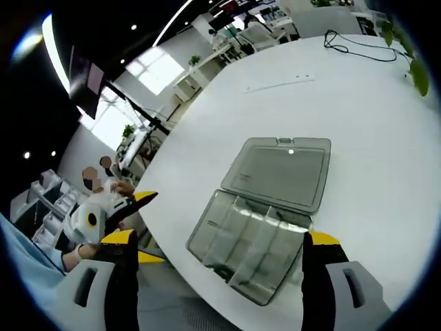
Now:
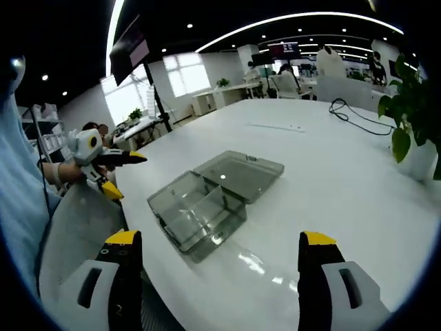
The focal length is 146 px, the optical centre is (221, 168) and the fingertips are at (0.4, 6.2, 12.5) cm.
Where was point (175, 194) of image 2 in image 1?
[216, 224]
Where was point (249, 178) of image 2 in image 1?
[294, 169]
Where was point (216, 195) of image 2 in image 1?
[269, 215]
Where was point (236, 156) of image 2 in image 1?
[261, 143]
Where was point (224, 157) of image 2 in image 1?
[249, 148]
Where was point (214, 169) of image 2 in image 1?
[244, 172]
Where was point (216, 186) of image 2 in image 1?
[265, 206]
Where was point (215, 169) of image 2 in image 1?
[245, 171]
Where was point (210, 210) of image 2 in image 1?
[269, 236]
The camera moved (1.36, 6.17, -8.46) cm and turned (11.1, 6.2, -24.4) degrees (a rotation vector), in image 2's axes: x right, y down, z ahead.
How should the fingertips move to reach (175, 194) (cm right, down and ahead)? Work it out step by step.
Match in image 1: (216, 224)
Lens distortion: small
Without the rotation = (216, 224) rotated by (-11.1, -6.2, 24.4) degrees = (167, 248)
Shift in y = 248 - 194 = 54 px
Pixels from centre = 248 - 168 = 80 px
Depth = (focal length × move down - pixels from centre × move ahead) / shift = (146 × 6.17 - 80 × (-8.46)) / 54 = (900.82 - (-676.8)) / 54 = 1577.62 / 54 = 29.2 cm
Right of the camera ≈ -9.6 cm
Down from the camera ≈ 5.4 cm
From the fingertips = (right, down, depth) - fingertips = (-9.6, 5.4, 29.2) - (0.4, 6.2, 12.5) = (-10.0, -0.8, 16.7) cm
Is that point where the fingertips would close? no
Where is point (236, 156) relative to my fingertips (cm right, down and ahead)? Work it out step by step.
Match in image 1: (261, 143)
Lens distortion: small
Without the rotation = (261, 143) rotated by (-11.1, -6.2, 24.4) degrees = (245, 186)
Shift in y = 186 - 156 = 30 px
Pixels from centre = 186 - 168 = 18 px
Depth = (focal length × move down - pixels from centre × move ahead) / shift = (146 × 6.17 - 18 × (-8.46)) / 30 = (900.82 - (-152.28)) / 30 = 1053.1 / 30 = 35.1 cm
Right of the camera = (x - centre x) × depth / focal length = (236 - 221) × 35.1 / 146 = 3.6 cm
Down from the camera = (y - centre y) × depth / focal length = (156 - 168) × 35.1 / 146 = -2.9 cm
From the fingertips = (right, down, depth) - fingertips = (3.6, -2.9, 35.1) - (0.4, 6.2, 12.5) = (3.2, -9.1, 22.6) cm
Is that point where the fingertips would close? no
